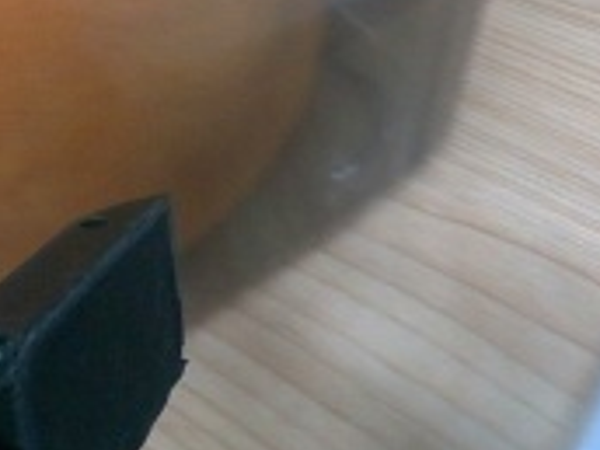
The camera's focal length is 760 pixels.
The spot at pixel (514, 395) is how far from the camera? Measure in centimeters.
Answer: around 14.3 cm
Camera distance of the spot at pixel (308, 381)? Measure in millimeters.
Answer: around 149 mm
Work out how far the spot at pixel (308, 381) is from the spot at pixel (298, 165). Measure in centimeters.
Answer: around 5.2 cm
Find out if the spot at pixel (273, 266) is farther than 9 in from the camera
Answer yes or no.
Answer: no
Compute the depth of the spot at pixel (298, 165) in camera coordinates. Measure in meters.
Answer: around 0.177 m
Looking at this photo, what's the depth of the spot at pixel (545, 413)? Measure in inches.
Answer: around 5.5 in
